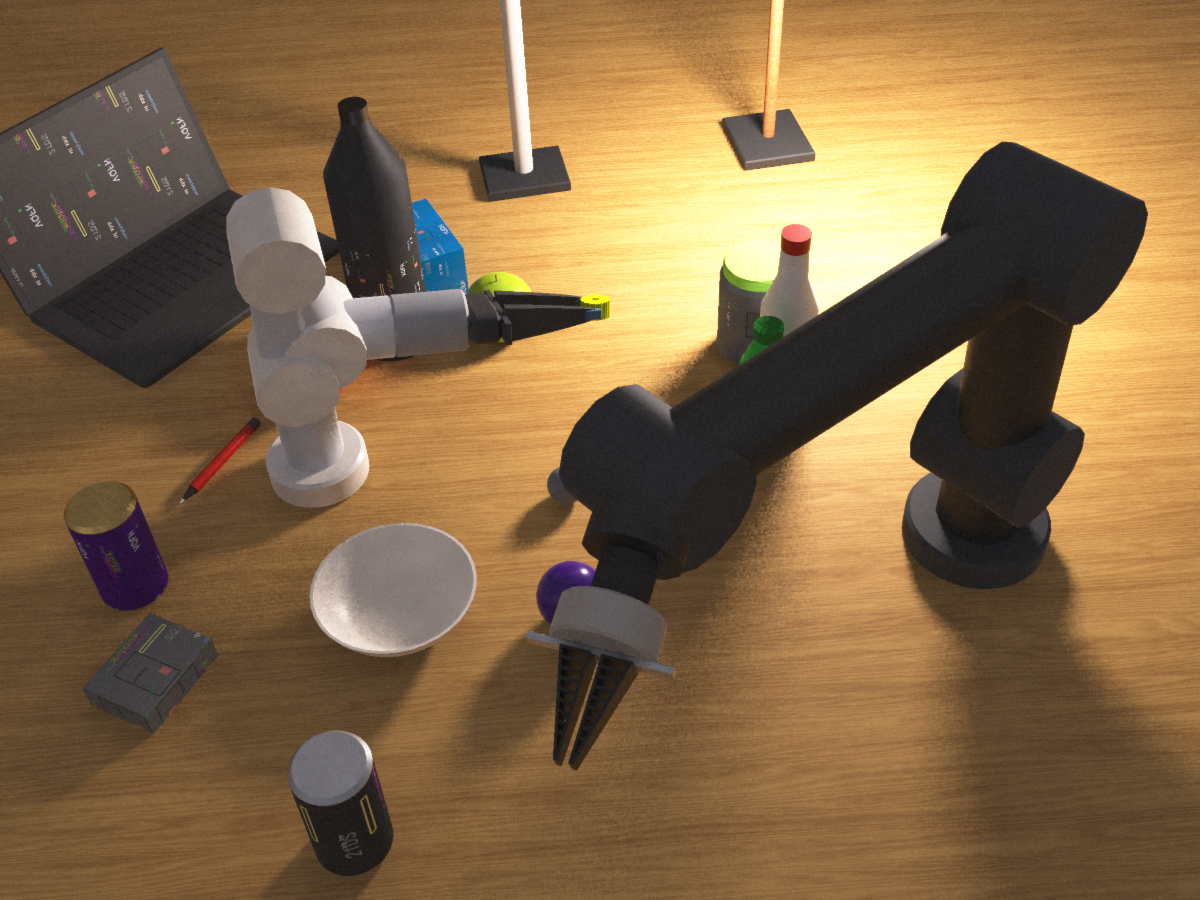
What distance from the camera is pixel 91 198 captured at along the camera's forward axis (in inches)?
64.13

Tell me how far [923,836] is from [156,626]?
2.351ft

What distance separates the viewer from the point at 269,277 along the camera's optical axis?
46.04 inches

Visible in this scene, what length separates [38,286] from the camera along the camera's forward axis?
1.60m

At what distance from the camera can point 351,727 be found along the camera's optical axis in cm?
118.3

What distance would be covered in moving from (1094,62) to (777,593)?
3.732 ft

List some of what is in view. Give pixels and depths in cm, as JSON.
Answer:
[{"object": "bowl", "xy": [393, 589], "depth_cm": 128.8}, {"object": "can", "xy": [116, 545], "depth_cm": 121.7}]

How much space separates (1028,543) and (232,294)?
3.186ft

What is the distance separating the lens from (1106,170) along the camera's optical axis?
1759 mm

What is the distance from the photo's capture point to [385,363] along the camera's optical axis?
1531 mm

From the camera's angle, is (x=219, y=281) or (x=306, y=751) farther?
(x=219, y=281)

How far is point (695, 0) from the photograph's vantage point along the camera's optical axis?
2134 mm

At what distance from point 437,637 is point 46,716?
36.5 centimetres

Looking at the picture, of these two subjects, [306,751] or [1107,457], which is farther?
[1107,457]

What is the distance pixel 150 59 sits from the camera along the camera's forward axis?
5.426 feet

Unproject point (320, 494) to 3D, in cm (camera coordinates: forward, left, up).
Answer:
(135.6, 28.8, -4.6)

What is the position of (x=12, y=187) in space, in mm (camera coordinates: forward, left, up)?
(1552, 693, 310)

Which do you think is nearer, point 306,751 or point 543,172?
point 306,751
